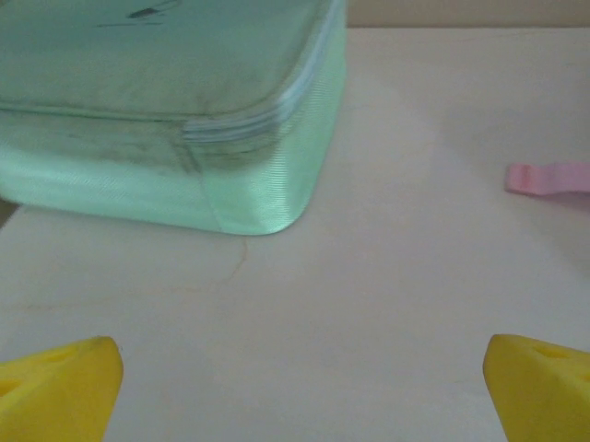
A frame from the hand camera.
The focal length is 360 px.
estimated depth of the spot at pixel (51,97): 19.0 cm
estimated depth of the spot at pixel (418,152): 26.8 cm
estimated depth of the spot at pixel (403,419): 16.4 cm
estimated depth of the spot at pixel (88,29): 23.6 cm
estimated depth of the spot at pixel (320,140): 24.8 cm
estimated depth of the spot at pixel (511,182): 23.8 cm
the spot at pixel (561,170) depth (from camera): 23.4 cm
